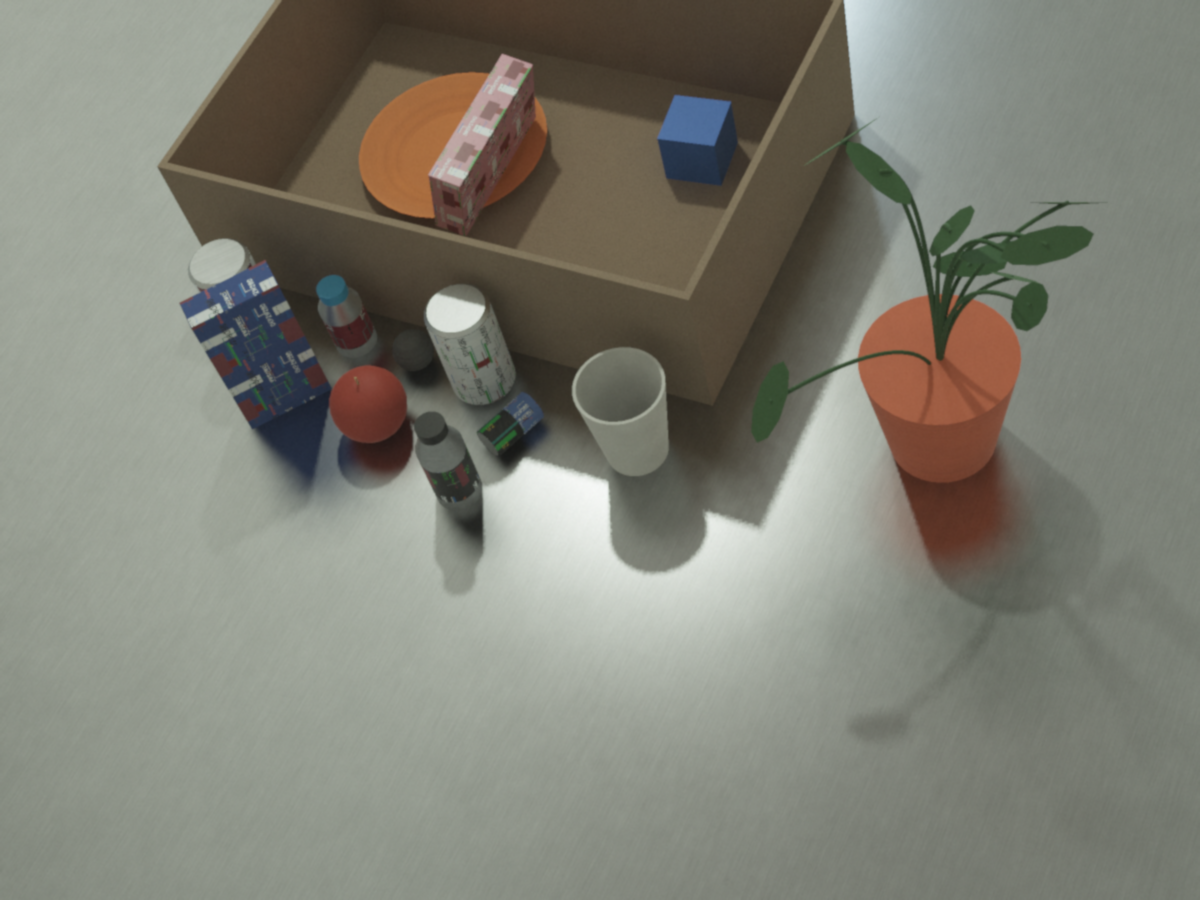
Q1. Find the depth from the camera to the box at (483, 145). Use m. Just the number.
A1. 1.91

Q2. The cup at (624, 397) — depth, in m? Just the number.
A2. 1.78

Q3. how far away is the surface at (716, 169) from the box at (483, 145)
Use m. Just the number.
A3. 0.25

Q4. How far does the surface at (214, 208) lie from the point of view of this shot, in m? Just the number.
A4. 1.91

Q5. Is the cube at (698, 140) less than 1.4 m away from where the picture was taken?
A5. no

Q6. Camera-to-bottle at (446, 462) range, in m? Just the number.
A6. 1.73

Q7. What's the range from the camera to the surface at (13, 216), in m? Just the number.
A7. 2.13

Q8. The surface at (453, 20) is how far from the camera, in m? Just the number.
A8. 2.14

